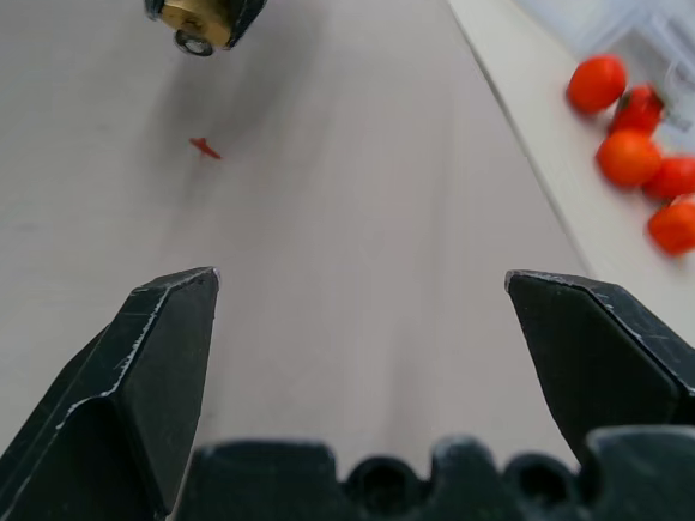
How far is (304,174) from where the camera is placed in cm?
22.6

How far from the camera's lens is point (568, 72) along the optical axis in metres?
0.397

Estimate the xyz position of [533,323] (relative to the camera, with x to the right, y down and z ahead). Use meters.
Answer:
(0.037, 0.013, 0.095)

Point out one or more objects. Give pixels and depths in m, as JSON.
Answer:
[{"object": "padlock", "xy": [198, 7], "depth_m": 0.150}, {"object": "tiny red scrap", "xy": [203, 147], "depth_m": 0.207}]

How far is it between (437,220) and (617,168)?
17.6 centimetres

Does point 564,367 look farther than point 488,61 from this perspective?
No

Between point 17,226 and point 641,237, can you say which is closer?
point 17,226

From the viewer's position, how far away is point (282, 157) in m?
0.224

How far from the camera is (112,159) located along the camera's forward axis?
185mm

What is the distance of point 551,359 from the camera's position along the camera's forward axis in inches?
3.46

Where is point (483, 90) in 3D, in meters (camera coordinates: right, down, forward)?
(0.095, -0.119, 0.330)

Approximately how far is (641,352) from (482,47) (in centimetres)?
34.2

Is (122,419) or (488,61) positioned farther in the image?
(488,61)

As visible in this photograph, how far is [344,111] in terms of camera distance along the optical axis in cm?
25.7

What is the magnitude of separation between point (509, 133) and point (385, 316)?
18.4 cm

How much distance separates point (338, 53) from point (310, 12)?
0.108 feet

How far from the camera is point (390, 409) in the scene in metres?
0.188

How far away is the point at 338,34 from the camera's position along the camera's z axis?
0.933 feet
